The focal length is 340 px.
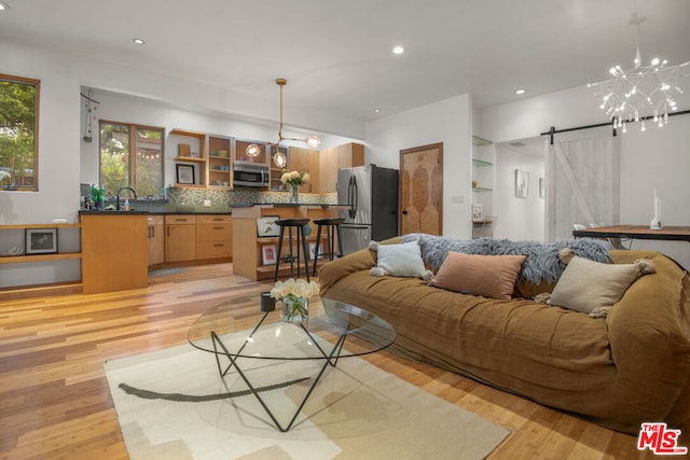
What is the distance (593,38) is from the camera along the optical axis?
351 cm

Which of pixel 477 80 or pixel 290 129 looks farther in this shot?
pixel 290 129

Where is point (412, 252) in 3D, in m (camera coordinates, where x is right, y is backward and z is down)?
(0.55, -2.82, 0.19)

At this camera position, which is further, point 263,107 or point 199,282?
point 263,107

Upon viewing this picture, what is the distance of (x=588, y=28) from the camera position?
3.33 metres

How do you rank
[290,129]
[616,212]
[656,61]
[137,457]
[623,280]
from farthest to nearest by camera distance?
[290,129] → [616,212] → [656,61] → [623,280] → [137,457]

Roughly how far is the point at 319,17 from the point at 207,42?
1.33 metres

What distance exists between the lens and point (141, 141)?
5973 mm

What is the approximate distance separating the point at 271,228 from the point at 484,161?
3.68 metres

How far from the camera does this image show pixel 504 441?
138cm

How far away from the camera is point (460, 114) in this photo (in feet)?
17.1

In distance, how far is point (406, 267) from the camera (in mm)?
2713

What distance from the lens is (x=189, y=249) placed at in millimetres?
6020

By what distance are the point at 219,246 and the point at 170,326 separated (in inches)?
148

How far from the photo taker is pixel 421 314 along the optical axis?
6.95 feet

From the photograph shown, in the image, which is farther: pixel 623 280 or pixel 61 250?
pixel 61 250

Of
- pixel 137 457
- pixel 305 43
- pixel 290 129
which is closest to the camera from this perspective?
pixel 137 457

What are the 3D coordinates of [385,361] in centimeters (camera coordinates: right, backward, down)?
(25, -216, 83)

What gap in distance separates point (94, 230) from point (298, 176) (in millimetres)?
2488

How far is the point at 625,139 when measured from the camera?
174 inches

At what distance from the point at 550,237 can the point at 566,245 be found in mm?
3220

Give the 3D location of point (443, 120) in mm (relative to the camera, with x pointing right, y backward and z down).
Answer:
(1572, -5469, -1752)

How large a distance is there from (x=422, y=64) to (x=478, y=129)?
2.11 meters
